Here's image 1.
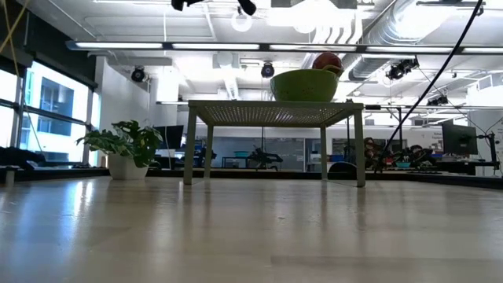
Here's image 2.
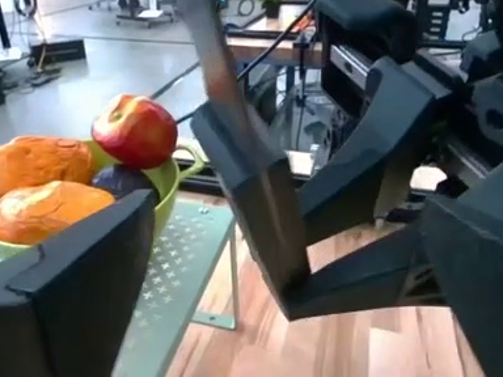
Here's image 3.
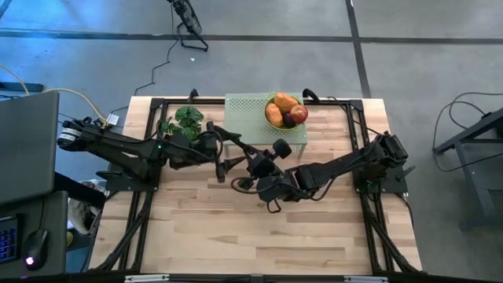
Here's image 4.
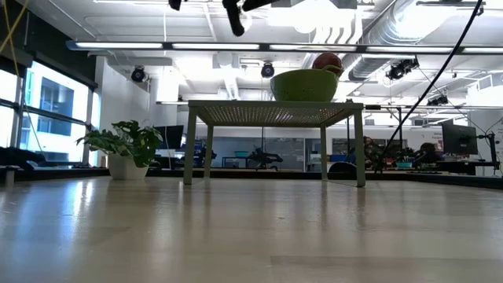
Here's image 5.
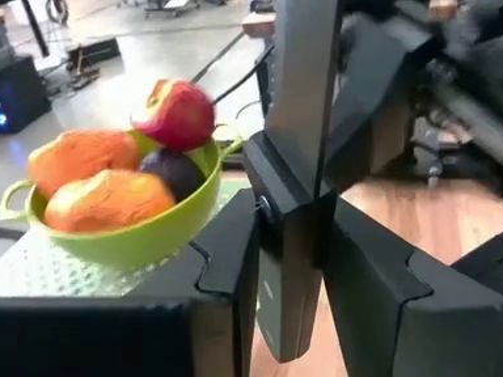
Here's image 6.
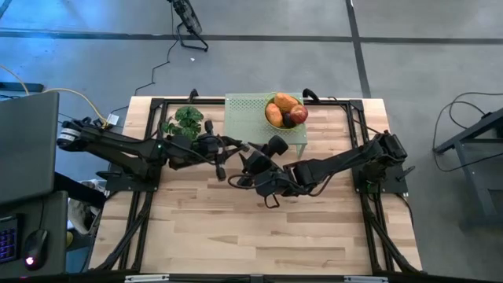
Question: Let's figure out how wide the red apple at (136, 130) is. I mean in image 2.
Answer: Something like 6.4 centimeters.

